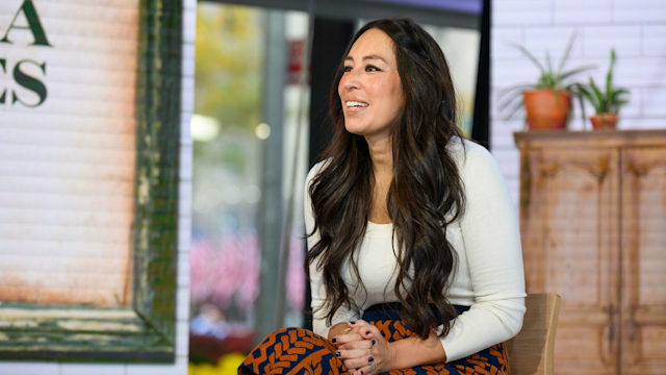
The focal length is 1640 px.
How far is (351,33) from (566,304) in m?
2.60

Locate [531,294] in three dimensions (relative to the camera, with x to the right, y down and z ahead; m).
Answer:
(0.47, 0.25, 3.87)

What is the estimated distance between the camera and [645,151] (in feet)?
23.2

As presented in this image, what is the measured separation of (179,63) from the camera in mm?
6082

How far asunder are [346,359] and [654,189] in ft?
13.2

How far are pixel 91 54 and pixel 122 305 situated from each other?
0.92 m

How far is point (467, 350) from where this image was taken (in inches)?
139

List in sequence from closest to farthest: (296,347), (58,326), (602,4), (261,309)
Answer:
(296,347)
(58,326)
(602,4)
(261,309)

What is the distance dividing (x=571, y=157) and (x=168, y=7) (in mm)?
2040

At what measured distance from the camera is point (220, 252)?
13328 mm

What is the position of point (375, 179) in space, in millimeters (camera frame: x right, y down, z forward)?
(104, -19, 4055)

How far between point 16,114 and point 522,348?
2.69 m

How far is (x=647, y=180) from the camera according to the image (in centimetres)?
712

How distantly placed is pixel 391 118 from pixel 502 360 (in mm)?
628

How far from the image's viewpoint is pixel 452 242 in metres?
3.73

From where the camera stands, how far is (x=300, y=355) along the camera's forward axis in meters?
3.25

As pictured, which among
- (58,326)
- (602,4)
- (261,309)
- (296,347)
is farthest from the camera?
(261,309)

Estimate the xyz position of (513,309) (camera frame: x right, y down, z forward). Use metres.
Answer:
(0.39, 0.26, 3.54)

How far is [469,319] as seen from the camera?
11.7 feet

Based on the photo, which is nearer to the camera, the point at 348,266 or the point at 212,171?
the point at 348,266

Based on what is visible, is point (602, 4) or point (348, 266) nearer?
point (348, 266)

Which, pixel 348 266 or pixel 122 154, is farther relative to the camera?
pixel 122 154

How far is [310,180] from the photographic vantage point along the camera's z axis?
4187 millimetres
